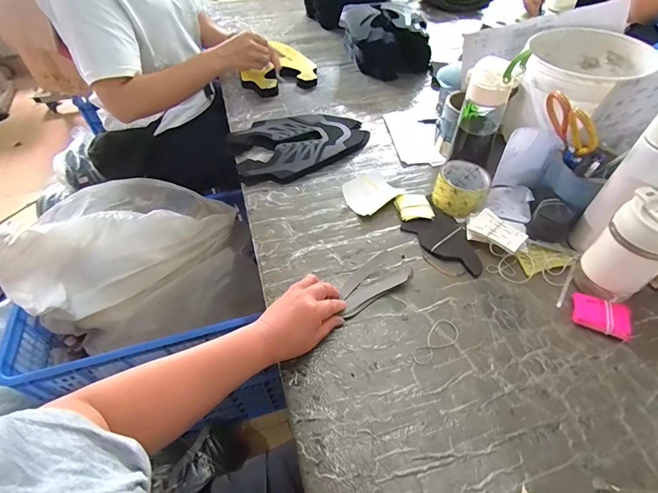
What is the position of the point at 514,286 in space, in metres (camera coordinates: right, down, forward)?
(0.284, 0.062, 0.549)

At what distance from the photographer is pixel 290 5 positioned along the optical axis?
1369 mm

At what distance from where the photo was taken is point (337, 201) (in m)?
0.673

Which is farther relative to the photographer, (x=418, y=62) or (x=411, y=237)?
(x=418, y=62)

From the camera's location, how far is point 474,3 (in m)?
1.243

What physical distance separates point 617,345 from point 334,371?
1.260 feet

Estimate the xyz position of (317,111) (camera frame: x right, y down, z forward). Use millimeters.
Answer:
(-27, -324, 862)

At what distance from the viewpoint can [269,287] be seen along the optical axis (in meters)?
0.552

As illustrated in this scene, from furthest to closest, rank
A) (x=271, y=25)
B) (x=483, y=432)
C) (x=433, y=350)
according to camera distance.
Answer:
(x=271, y=25) > (x=433, y=350) > (x=483, y=432)

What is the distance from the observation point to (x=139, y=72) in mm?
751

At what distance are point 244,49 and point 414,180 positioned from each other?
461 mm

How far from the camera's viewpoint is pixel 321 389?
0.451 m

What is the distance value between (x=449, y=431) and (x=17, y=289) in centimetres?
79.8

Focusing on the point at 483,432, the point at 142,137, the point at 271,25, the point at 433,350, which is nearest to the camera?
the point at 483,432

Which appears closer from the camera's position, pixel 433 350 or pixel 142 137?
pixel 433 350

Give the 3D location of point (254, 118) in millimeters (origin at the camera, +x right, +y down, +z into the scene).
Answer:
(-178, -305, 856)

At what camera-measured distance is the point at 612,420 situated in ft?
1.399

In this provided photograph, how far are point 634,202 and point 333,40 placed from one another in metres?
0.994

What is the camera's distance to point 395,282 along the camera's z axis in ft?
1.793

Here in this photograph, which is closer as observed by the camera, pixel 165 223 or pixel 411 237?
pixel 411 237

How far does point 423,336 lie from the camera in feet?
1.636

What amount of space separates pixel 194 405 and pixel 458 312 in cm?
36.7

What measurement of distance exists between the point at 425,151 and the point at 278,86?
43.5 centimetres
